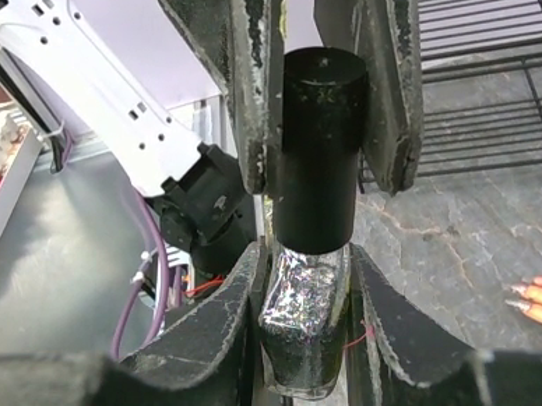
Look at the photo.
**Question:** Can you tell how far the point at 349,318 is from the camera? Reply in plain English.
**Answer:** Somewhere near 111 mm.

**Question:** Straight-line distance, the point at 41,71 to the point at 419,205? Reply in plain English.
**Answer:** Somewhere around 385 mm.

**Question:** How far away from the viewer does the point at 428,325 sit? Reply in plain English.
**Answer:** That's 89 mm.

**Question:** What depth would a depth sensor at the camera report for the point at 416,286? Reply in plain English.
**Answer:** Depth: 519 mm.

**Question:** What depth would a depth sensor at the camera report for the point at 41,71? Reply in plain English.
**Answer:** I'd say 445 mm.

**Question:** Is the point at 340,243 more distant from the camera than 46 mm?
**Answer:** Yes

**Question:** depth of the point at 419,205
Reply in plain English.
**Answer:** 581 mm from the camera.

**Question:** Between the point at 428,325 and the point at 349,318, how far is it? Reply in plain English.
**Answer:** Looks like 24 mm.

